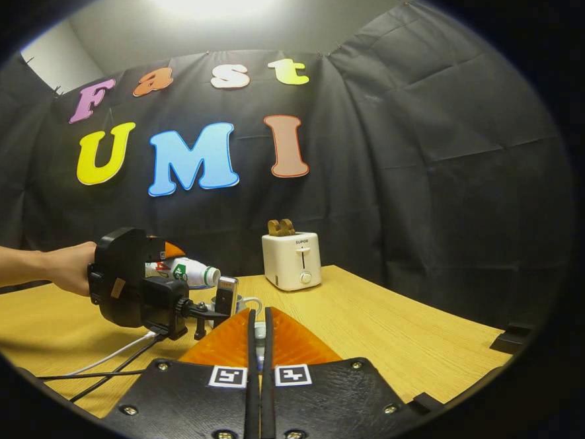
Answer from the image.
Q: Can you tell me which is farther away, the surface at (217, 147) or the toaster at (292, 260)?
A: That's the surface at (217, 147).
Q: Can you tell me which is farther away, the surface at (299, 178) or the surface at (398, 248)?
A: That's the surface at (299, 178).
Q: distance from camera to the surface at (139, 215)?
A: 0.645 meters, roughly.
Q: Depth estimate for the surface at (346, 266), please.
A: Approximately 0.777 meters.
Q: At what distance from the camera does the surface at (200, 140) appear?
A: 0.737 meters from the camera.
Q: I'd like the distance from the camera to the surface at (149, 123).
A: About 0.691 meters.
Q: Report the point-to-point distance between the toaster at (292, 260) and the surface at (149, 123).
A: Straight line: 0.894 meters.
